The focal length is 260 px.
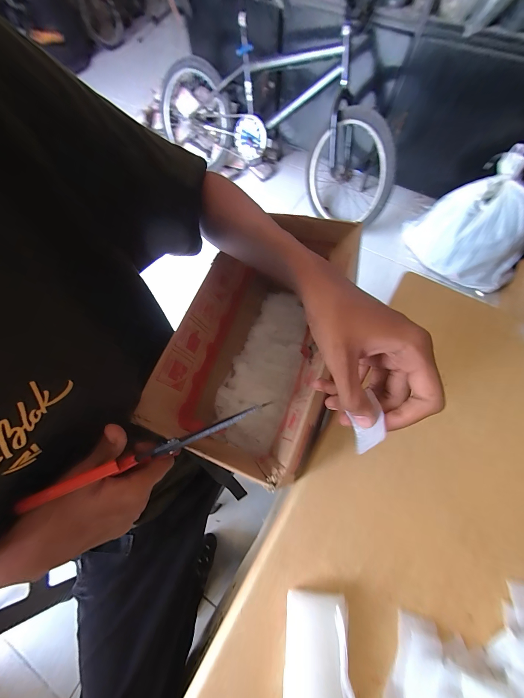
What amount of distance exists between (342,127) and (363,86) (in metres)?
0.41

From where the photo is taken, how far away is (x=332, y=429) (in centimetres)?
30.1

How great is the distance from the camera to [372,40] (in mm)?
1052

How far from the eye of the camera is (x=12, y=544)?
19.5cm

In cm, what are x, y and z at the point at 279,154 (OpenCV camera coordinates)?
(10.7, -120.8, 160.3)

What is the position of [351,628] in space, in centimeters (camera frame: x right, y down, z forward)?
(8.2, 25.7, 23.7)

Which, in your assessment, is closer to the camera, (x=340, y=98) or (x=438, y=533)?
(x=438, y=533)

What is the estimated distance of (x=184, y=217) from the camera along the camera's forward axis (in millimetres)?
259

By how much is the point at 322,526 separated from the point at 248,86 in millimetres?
1697

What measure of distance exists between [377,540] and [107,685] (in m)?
0.48

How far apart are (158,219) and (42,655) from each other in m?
1.32

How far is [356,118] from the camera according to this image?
3.454ft

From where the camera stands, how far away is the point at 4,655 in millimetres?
775

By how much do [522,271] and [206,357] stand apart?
1403 millimetres

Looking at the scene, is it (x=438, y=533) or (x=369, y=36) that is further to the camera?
(x=369, y=36)

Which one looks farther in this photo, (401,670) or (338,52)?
(338,52)

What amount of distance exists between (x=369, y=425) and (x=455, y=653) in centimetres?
23.1

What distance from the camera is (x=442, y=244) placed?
114.2 centimetres

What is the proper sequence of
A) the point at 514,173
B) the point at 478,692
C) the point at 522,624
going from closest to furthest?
the point at 478,692 → the point at 522,624 → the point at 514,173

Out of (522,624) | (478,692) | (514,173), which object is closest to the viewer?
(478,692)

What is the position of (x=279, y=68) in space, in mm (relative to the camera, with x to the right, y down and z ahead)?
(77, -1216, 1118)

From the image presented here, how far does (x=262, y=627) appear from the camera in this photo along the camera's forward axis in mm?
243

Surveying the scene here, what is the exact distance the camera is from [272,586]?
9.83 inches
